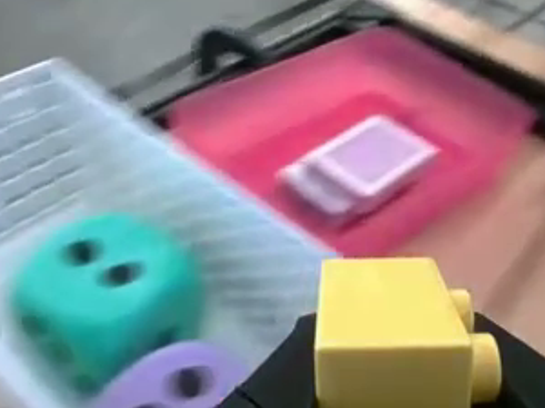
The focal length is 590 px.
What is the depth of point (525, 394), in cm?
7.3
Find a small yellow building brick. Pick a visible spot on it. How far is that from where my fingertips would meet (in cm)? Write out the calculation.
Where the fingertips would meet: pixel (395, 338), depth ≈ 11.0 cm
Small yellow building brick: pixel (391, 367), depth ≈ 7.4 cm
Ahead = object depth − fingertip depth = 7.4 − 11.0 = -3.6 cm
Right of the fingertips ≈ -0.4 cm
Down from the fingertips ≈ -0.3 cm
Straight-line distance = √(ahead² + right² + down²) = √((-3.6)² + (-0.4)² + (-0.3)²) = 3.6 cm
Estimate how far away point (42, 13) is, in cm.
226.8
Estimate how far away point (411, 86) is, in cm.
58.9
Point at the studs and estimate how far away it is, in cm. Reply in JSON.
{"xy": [482, 367], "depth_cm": 8.0}
